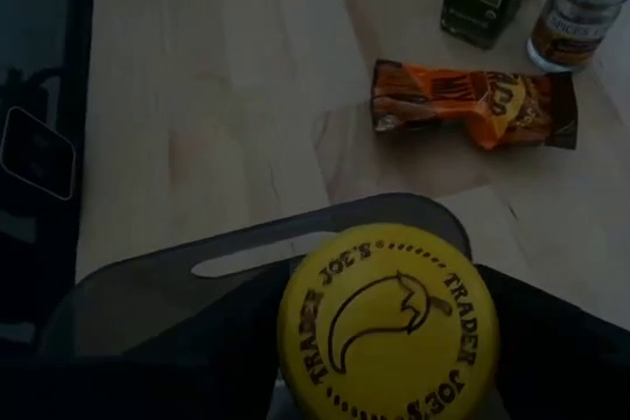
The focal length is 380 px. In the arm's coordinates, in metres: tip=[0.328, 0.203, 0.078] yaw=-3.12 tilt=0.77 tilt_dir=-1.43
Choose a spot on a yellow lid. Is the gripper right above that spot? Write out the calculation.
Yellow lid: pixel (387, 321)
Going straight down, the gripper lands at: (384, 276)
Offset right in the picture: about 0.001 m
Offset up in the picture: about -0.016 m
Picture right, in the arm's axes = (cos(yaw), sin(yaw)) = (cos(-3.12), sin(-3.12)) = (-1.000, -0.022)
Picture up, in the arm's axes = (-sin(yaw), cos(yaw)) = (0.022, -1.000)
Move = offset right * picture right + offset up * picture up = 0.001 * (-1.000, -0.022) + (-0.016) * (0.022, -1.000) = (-0.001, 0.016) m
New position = tip + move = (0.328, 0.203) + (-0.001, 0.016) = (0.327, 0.219) m
Length of the move = sqrt((-0.001)^2 + 0.016^2) = 0.016 m
Lined up (within 0.02 m)? 0.016 < 0.02, so yes
